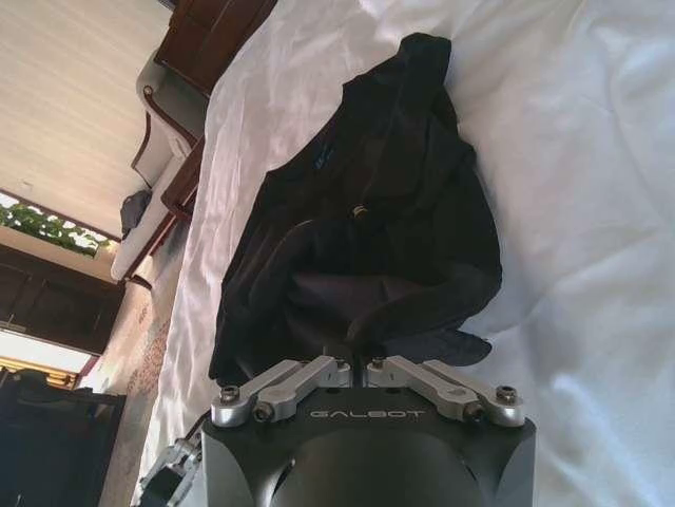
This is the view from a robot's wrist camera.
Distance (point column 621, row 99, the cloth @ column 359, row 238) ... 228 millimetres
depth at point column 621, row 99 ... 265 millimetres
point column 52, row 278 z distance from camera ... 4531 millimetres
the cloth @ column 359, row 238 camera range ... 402 millimetres
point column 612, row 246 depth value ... 240 millimetres
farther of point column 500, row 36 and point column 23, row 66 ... Point column 23, row 66
